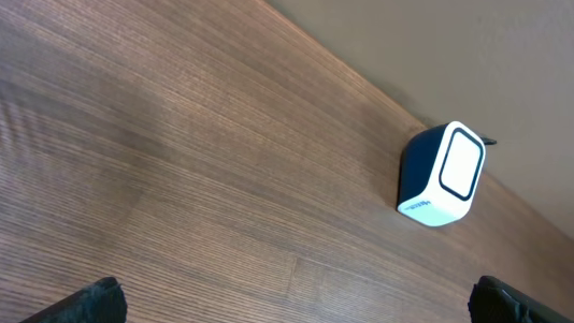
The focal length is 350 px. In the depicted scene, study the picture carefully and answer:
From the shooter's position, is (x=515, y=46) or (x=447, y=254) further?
(x=447, y=254)

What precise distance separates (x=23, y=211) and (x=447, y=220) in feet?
1.506

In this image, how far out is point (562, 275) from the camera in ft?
2.285

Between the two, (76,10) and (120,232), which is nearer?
(120,232)

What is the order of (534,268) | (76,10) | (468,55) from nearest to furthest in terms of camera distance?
1. (76,10)
2. (468,55)
3. (534,268)

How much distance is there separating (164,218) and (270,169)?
12.0cm

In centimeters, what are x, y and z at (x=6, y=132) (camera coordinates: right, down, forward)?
(-20.1, -2.1, 25.6)

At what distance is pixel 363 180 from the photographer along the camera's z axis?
0.445m

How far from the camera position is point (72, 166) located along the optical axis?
10.71 inches

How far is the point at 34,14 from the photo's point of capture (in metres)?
0.291

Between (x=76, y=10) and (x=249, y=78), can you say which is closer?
(x=76, y=10)

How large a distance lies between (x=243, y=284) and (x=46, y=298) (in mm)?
148

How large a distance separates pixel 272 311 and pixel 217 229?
9.4cm

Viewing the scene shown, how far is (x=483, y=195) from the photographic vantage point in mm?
603

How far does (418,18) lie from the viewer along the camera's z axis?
418 mm

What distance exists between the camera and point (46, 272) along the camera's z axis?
0.800 feet

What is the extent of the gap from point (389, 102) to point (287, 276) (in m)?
0.313

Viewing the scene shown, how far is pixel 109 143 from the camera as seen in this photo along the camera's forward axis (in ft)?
0.957

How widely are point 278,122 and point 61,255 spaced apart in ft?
0.780

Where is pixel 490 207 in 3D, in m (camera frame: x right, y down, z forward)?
(0.365, 0.083, 0.606)

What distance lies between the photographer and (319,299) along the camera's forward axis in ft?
1.172

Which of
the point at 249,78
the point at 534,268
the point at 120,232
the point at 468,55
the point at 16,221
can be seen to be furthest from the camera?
the point at 534,268

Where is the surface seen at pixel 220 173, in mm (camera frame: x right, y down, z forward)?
(-63, 12, 338)
